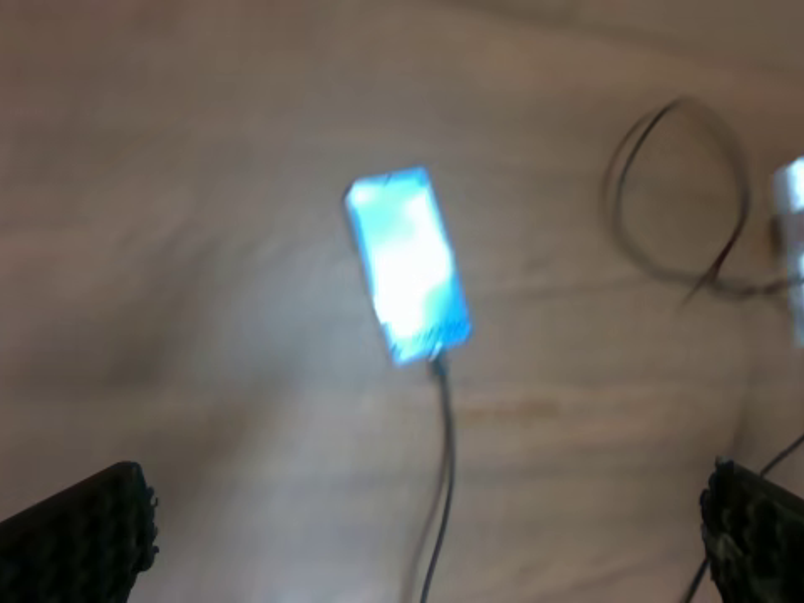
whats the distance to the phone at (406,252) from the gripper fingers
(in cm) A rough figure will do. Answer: 39 cm.
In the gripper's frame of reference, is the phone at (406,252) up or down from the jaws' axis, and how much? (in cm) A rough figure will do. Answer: Down 10 cm.
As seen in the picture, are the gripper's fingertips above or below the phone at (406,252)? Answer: Below.
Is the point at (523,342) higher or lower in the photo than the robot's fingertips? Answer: Higher.
